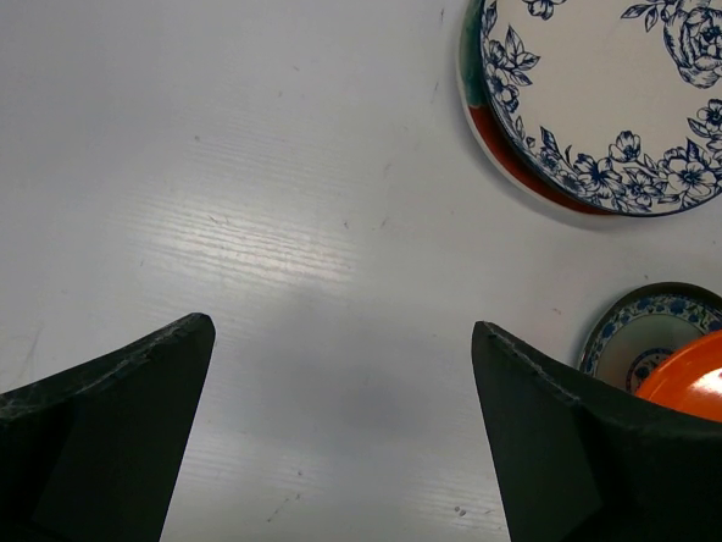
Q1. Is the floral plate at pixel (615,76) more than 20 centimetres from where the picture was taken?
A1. Yes

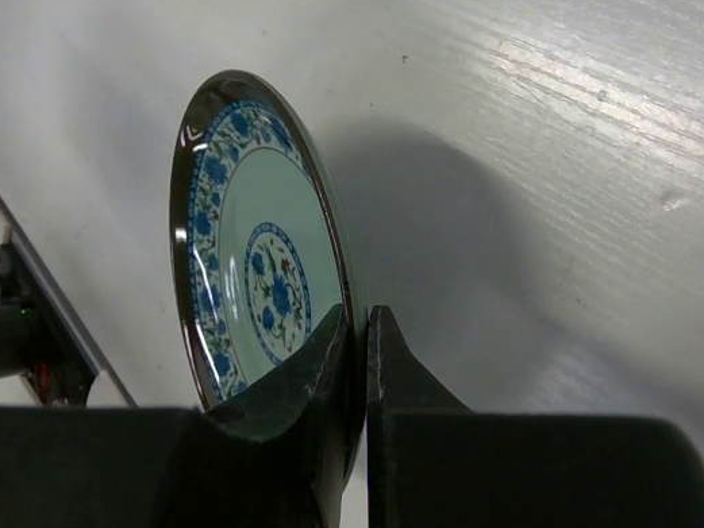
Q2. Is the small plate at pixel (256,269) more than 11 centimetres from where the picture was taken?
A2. Yes

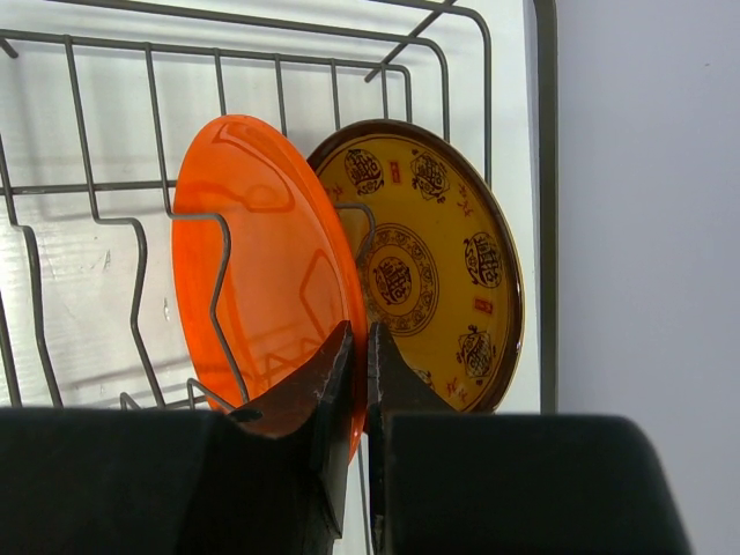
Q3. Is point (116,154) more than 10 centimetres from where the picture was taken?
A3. Yes

